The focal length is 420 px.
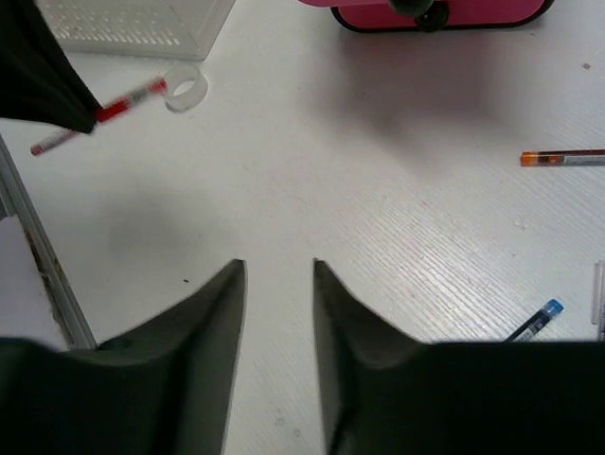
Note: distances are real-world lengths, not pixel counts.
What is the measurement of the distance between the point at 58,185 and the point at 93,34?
0.20 meters

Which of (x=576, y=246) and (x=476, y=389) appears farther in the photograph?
(x=576, y=246)

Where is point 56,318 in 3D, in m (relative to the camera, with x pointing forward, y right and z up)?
(0.394, -0.237, -0.088)

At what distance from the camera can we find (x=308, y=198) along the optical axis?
1.222 feet

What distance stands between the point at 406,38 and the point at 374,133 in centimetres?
11.3

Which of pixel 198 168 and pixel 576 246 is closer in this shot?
pixel 576 246

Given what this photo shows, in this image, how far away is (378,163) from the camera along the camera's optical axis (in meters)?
0.37

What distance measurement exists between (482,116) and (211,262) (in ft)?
0.89

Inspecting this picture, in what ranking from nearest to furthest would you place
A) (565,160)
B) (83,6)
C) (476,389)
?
(476,389) < (565,160) < (83,6)

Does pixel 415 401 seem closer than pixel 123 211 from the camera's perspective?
Yes

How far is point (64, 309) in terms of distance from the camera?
1.307 feet

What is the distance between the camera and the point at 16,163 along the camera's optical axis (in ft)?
1.66

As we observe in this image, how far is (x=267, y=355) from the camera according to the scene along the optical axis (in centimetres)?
32.9

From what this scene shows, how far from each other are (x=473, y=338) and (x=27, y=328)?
0.40 metres

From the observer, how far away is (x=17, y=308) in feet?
1.35

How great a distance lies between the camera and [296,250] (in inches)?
14.02

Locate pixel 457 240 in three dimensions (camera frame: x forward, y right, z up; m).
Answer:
(0.323, 0.120, -0.010)

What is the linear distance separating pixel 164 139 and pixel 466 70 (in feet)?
1.03

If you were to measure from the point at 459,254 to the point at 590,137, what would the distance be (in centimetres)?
14.0

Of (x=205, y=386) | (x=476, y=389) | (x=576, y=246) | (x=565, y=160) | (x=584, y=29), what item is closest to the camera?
(x=476, y=389)

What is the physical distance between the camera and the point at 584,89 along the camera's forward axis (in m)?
0.34

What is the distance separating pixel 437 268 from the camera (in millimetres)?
319

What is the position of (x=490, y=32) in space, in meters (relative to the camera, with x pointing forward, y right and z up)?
(0.388, 0.176, 0.183)
